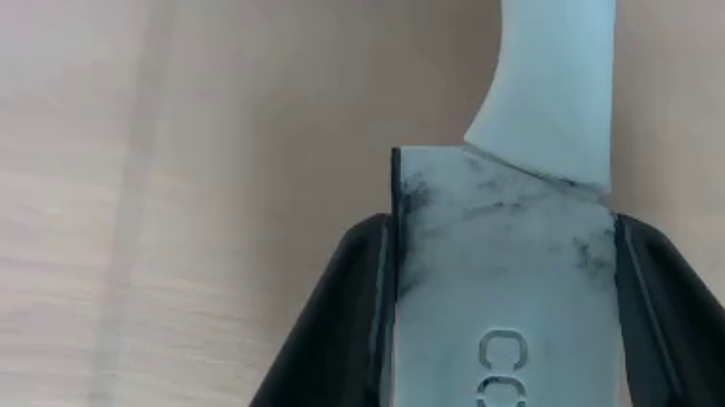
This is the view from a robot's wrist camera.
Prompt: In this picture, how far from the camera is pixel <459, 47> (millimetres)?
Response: 178 mm

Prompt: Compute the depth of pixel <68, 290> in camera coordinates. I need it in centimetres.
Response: 17.6 cm

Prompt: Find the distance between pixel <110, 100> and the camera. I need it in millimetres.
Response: 187 mm

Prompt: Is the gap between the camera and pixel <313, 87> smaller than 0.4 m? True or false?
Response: True

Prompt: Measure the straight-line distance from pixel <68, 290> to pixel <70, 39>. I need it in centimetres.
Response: 7.1 cm

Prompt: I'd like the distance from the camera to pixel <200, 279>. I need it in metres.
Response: 0.173 m

